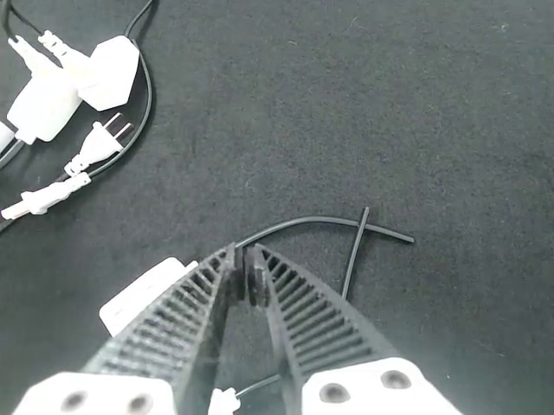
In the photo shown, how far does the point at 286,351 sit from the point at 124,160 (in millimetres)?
208

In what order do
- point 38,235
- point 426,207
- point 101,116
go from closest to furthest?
point 426,207, point 38,235, point 101,116

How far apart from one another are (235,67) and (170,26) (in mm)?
68

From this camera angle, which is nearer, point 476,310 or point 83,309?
point 476,310

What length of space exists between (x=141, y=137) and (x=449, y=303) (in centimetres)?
21.5

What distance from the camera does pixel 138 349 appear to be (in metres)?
0.090

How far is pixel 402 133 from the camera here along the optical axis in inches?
9.67

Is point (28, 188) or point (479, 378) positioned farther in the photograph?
point (28, 188)

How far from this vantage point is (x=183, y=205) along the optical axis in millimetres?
245

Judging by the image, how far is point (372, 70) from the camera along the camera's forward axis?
26.5 centimetres

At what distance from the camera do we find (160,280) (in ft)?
0.694

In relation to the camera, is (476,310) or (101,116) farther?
(101,116)

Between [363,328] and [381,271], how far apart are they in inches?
5.07

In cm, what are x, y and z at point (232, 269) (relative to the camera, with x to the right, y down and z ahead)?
(-1.2, 2.1, 12.3)

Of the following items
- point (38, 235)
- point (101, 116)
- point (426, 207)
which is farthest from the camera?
point (101, 116)

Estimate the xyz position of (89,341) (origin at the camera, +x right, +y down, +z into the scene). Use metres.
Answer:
(-0.103, 0.079, 0.222)

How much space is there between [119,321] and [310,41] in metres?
0.218

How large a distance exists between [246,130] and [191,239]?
0.264 ft

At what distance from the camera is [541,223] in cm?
21.7

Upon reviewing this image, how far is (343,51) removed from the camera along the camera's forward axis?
27.3 cm

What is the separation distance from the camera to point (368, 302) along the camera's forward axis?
0.213 meters

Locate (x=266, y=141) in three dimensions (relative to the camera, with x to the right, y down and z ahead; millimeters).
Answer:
(-4, -40, 255)

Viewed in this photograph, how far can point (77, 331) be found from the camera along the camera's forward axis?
22.5cm
